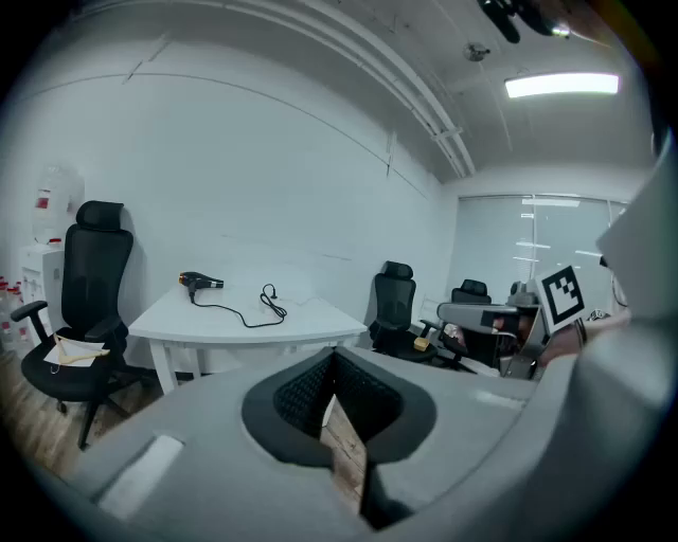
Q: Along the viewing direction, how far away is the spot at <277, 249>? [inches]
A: 41
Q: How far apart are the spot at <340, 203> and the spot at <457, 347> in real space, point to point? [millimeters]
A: 1741
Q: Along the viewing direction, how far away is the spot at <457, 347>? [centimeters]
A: 127
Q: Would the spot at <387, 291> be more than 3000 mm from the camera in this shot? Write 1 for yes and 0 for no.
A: 0
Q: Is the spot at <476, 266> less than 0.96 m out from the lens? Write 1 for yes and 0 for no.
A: 0
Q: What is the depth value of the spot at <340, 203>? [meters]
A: 1.25
